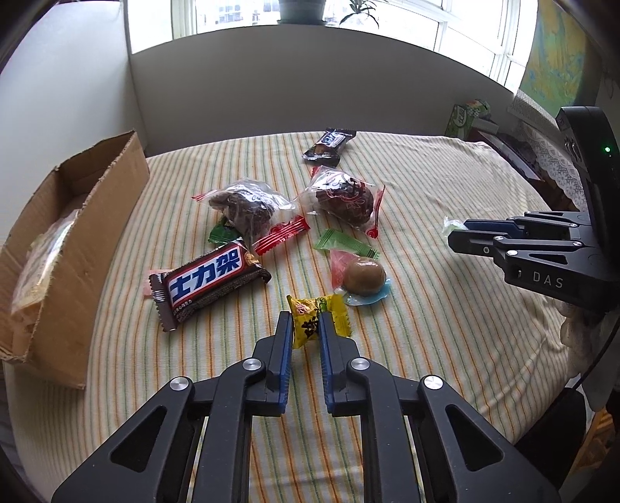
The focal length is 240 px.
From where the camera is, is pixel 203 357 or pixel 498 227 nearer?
pixel 203 357

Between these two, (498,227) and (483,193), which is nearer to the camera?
(498,227)

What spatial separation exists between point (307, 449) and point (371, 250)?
0.15 meters

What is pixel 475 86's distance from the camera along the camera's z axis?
58.5 centimetres

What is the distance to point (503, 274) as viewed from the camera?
170 mm

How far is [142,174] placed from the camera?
21.5 centimetres

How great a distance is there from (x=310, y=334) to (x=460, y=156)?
38.3 cm

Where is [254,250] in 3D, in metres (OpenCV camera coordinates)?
(-0.038, -0.004, 0.172)

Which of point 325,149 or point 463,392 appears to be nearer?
point 463,392

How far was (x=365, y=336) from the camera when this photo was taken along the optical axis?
0.14 m

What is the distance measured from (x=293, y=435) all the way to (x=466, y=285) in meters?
0.17

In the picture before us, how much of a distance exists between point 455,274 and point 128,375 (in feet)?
0.83

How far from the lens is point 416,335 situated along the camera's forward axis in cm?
13.9

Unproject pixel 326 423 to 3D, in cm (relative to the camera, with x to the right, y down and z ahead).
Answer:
(1.1, 9.0, 10.6)

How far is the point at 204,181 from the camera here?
0.23 m

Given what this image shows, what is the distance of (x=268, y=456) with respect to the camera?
9.2cm

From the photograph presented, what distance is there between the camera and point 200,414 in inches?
2.40
